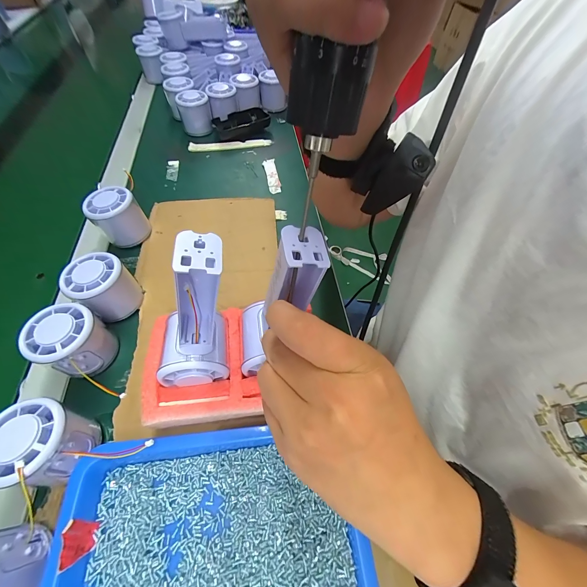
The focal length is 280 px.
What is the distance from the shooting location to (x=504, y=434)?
0.688 feet

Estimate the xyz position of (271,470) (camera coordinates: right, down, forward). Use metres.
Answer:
(-0.018, 0.150, 0.235)

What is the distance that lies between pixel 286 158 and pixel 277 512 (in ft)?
1.630

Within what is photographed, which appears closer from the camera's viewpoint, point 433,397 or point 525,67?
point 525,67

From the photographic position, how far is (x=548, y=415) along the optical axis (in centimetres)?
17.9

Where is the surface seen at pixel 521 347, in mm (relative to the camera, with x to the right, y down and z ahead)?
(163, 39, 198)

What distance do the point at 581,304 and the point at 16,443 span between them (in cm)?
37.6

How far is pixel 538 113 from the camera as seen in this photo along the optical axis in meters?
0.187

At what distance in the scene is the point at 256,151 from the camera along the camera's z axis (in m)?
0.493

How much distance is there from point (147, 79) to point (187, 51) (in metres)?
0.105

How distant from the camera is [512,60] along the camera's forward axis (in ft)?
0.680

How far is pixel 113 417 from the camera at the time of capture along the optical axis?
0.254 meters

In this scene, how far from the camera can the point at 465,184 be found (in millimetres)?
244

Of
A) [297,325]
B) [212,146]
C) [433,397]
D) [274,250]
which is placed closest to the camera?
[297,325]

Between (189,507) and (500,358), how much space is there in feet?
0.892

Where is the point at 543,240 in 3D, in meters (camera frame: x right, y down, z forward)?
(0.163, -0.035, 0.180)

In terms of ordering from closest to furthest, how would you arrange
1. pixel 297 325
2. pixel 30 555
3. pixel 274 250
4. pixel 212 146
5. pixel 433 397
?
pixel 297 325, pixel 30 555, pixel 433 397, pixel 274 250, pixel 212 146

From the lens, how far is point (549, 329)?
180mm

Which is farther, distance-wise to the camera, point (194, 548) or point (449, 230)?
point (449, 230)

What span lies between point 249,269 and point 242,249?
0.036 meters

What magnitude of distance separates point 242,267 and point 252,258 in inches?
0.80

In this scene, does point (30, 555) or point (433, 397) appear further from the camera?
point (433, 397)

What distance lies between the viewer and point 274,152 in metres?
0.504
